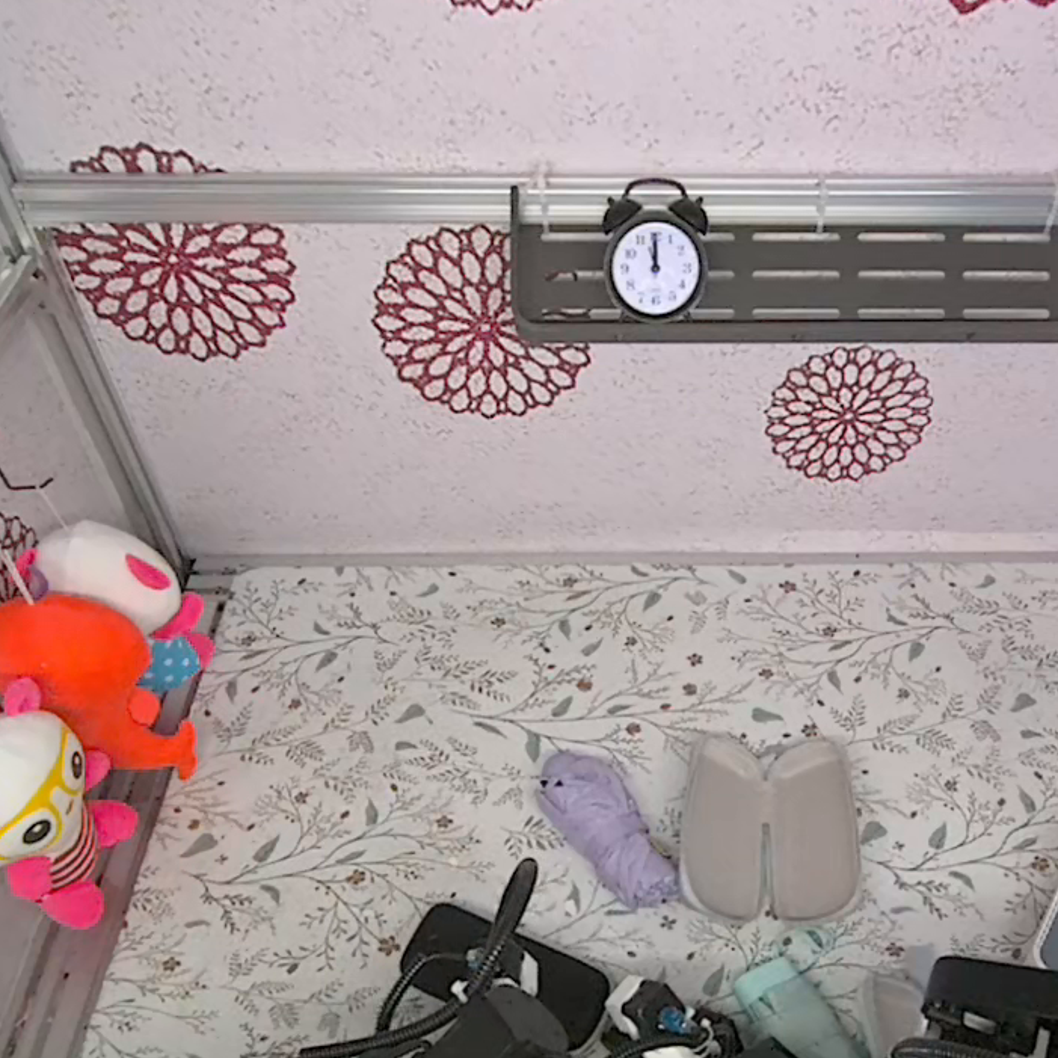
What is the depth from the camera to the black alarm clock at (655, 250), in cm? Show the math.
Edges: (655, 174), (655, 325)
True size ≈ 12.6 cm
Size in the image = 325 − 174 = 151 px
Focal length ≈ 1120 px
Depth = focal length × true size ÷ size in the image = 1120 × 12.6 ÷ 151 = 93.5 cm
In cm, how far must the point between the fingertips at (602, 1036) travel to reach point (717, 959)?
11.8
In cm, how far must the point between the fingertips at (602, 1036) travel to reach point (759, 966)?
14.0
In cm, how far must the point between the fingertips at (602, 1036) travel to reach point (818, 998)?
17.6
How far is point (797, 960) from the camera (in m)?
0.937
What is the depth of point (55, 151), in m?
0.933
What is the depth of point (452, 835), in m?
1.024
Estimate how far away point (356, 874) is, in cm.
99.6
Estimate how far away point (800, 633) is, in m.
1.178
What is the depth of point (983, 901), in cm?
98.4
